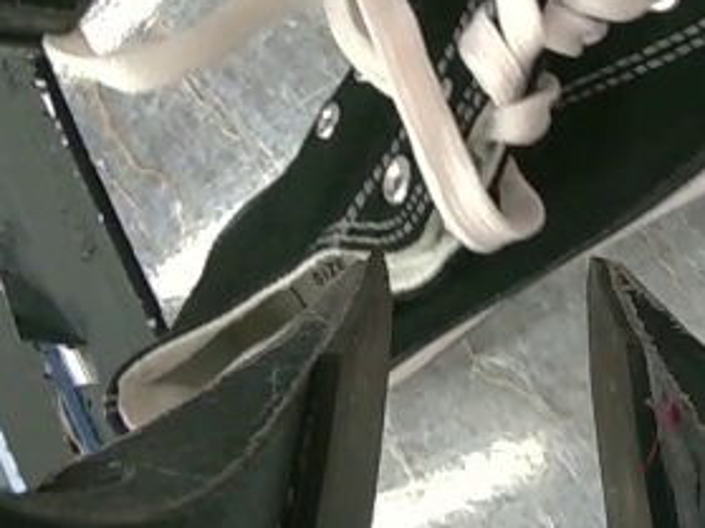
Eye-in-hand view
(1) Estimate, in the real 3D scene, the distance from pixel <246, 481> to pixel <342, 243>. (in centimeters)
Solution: 13.3 cm
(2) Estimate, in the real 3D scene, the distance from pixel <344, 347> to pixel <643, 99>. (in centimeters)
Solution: 10.4 cm
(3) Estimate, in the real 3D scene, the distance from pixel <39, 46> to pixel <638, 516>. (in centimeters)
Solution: 15.0 cm
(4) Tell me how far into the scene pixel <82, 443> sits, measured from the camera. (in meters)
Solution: I'd say 0.396 m.
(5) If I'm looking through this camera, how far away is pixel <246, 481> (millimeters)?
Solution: Roughly 78 mm from the viewpoint.
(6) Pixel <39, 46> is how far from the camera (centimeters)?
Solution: It's about 20.0 cm away.
